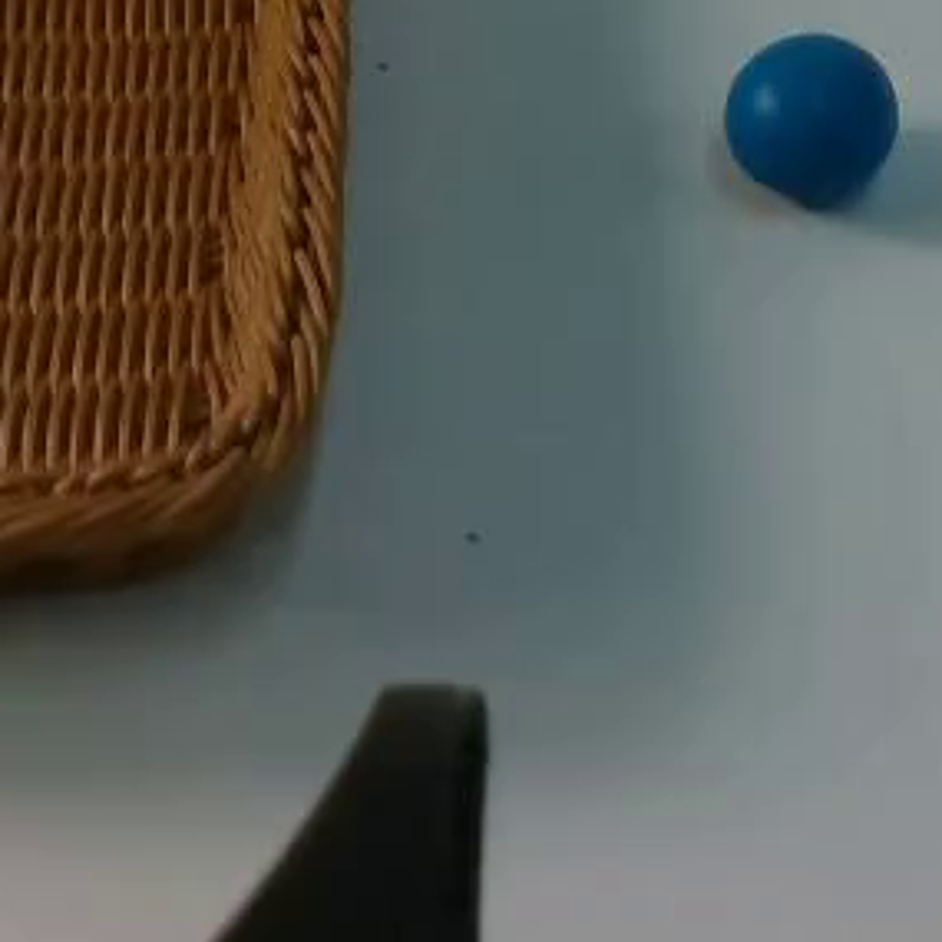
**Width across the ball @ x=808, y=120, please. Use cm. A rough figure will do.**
4 cm.

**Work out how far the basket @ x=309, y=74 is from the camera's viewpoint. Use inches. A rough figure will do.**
18 in.

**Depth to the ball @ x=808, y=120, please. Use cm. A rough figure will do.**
49 cm.

